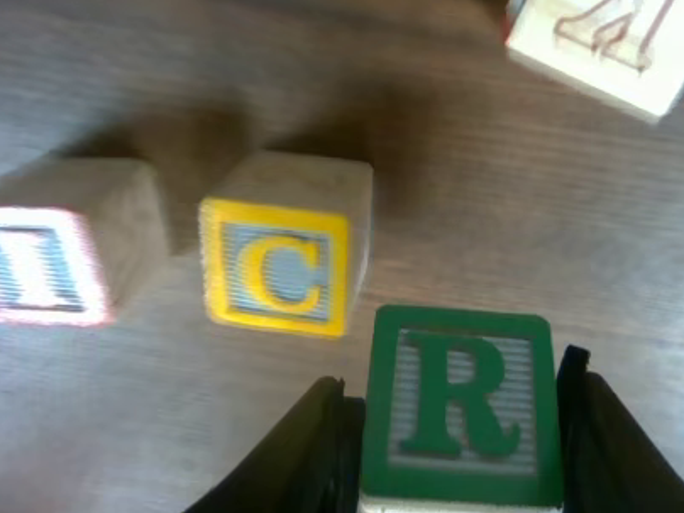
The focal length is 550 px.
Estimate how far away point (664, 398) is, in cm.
15.8
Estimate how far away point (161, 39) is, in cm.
12.5
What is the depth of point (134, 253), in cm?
13.2
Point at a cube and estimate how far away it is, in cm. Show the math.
Location: (459, 456)
Edges: (368, 410), (556, 410)
Size in the image = 556 - 368 = 188 px
Physical size ≈ 2.8 cm
Distance from the camera = focal length * physical size / size in the image = 550 * 2.8 / 188 = 8.2 cm
